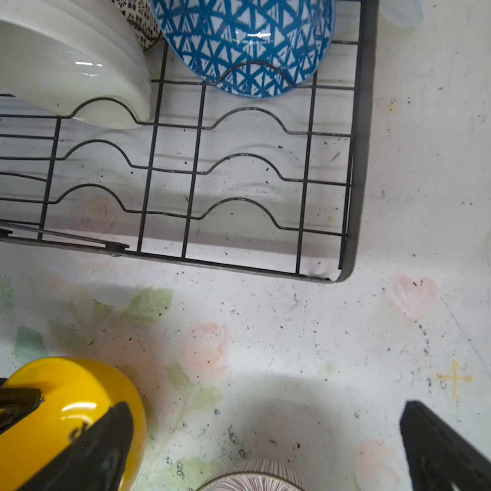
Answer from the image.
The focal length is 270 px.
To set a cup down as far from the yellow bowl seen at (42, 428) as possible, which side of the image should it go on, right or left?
Right.
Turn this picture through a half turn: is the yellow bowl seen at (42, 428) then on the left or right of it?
Right.
